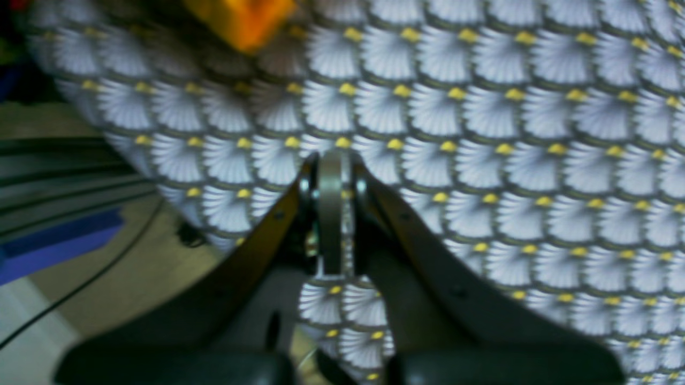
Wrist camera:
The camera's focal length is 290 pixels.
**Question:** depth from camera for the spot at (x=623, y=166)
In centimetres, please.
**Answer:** 15 cm, roughly.

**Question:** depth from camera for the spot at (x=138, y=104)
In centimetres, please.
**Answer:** 15 cm, roughly.

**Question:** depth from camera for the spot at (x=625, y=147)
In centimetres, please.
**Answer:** 15 cm, roughly.

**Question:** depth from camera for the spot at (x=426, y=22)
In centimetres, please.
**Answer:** 14 cm, roughly.

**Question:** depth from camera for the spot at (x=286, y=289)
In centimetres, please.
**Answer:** 8 cm, roughly.

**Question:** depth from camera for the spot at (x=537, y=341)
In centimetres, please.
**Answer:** 5 cm, roughly.

